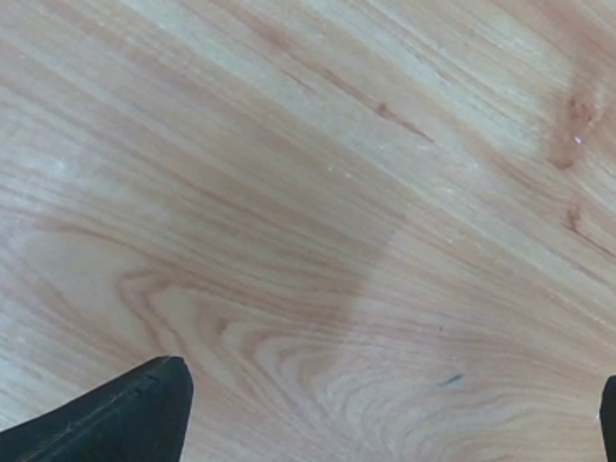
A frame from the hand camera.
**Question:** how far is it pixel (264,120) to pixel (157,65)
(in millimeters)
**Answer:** Straight line: 32 mm.

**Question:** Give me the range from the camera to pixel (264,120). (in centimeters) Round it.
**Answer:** I'd estimate 22 cm.

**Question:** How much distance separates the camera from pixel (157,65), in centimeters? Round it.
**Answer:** I'd say 21 cm.

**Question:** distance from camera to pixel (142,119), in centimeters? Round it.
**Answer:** The camera is 21 cm from pixel (142,119).

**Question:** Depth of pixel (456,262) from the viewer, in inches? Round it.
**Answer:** I'd say 9 in.

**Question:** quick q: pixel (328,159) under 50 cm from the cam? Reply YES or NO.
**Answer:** YES

